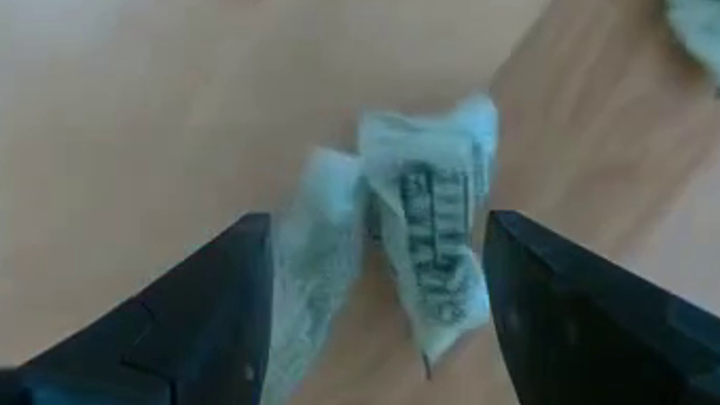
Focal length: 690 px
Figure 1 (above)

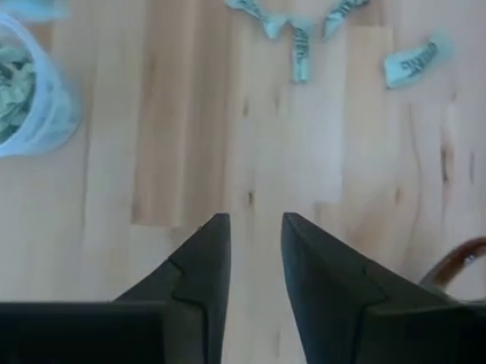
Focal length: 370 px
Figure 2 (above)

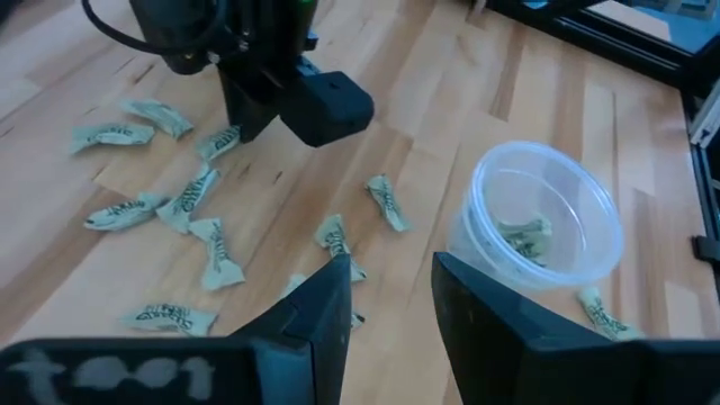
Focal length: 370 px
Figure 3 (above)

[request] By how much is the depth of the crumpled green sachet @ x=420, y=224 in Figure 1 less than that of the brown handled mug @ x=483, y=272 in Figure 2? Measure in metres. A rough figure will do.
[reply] 0.17 m
